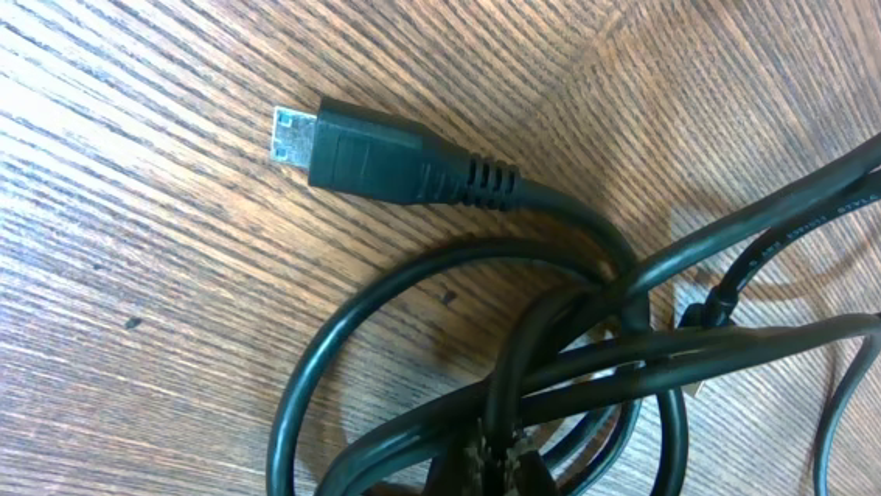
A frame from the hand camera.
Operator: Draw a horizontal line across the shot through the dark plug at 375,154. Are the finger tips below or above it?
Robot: The finger tips appear below the dark plug at 375,154 in the shot.
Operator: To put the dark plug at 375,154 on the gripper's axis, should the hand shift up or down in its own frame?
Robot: It's up.
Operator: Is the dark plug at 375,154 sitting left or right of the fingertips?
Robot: Easy: left.
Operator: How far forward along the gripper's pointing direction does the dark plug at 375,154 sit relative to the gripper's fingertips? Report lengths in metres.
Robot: Around 0.021 m to go.
